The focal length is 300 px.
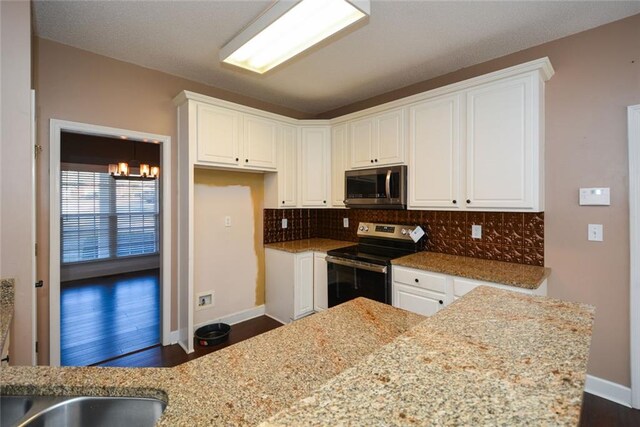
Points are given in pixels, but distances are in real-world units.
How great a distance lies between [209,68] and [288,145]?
112cm

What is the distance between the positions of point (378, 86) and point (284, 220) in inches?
75.7

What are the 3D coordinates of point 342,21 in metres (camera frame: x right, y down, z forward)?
(0.12, -1.04, 1.62)

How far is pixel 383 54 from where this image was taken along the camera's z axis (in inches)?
99.9

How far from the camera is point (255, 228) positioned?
363 centimetres

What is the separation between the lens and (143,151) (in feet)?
17.6

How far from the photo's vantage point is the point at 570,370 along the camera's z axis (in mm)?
603

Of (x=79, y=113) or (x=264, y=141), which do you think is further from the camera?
(x=264, y=141)

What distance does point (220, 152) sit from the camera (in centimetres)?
291

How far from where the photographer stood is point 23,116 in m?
1.67

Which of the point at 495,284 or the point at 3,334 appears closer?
the point at 3,334

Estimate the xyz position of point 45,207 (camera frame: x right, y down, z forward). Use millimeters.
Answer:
(-2123, -46, 2316)

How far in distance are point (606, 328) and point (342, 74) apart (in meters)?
2.94

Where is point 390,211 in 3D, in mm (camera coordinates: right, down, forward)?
(798, -23, 3389)

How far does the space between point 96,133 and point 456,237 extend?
335 cm

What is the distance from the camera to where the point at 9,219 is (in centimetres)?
164

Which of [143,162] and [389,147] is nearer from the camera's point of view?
[389,147]

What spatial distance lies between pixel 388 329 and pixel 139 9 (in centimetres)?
245

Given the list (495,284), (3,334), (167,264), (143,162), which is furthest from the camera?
(143,162)

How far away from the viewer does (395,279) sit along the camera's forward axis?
2617mm

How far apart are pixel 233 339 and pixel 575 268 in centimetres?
305

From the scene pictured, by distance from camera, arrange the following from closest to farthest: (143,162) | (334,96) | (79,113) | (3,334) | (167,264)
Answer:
(3,334)
(79,113)
(167,264)
(334,96)
(143,162)

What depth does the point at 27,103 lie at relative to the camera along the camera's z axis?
168cm
